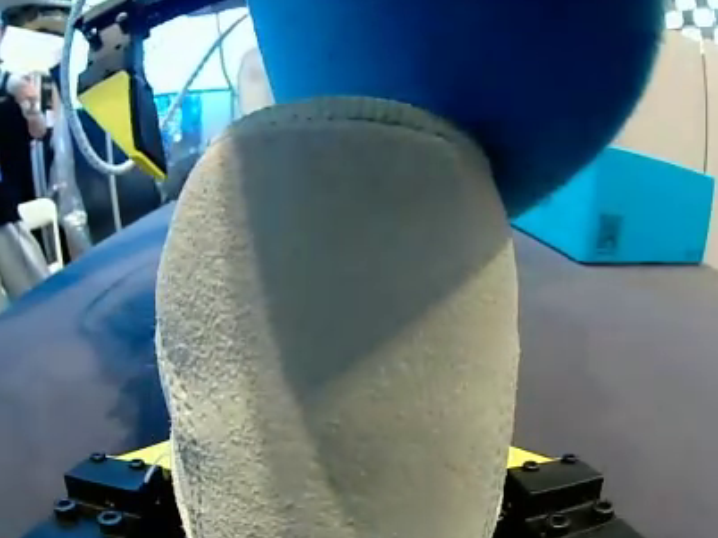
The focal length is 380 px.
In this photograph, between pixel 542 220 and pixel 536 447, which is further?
pixel 542 220

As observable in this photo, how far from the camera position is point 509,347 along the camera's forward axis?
62 millimetres

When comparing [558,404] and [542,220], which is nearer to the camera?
[558,404]

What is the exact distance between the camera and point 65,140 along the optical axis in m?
1.720

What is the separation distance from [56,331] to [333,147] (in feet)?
0.982

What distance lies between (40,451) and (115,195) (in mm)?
2108

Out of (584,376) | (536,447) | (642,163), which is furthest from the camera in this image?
(642,163)

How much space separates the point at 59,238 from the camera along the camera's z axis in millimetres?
1734

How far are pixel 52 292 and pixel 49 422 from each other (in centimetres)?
24.1

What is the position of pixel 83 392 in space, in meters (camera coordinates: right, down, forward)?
(-0.158, 0.068, 0.164)

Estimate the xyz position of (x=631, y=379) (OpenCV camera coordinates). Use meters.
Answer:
(0.169, 0.063, 0.180)

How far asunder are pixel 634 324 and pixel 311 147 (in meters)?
0.306

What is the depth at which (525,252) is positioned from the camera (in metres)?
0.419

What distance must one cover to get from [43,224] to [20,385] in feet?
6.536

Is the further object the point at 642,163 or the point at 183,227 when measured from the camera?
the point at 642,163

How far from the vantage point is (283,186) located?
5.7cm

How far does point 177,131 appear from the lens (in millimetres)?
1833

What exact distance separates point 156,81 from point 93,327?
1.677m

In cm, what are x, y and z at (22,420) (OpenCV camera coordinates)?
(-18.6, 8.0, 13.2)

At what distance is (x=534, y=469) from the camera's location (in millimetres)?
77

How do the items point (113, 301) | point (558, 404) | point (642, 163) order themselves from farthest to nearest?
point (642, 163) → point (113, 301) → point (558, 404)

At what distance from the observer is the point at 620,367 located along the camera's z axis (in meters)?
0.193

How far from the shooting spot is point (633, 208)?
14.38 inches
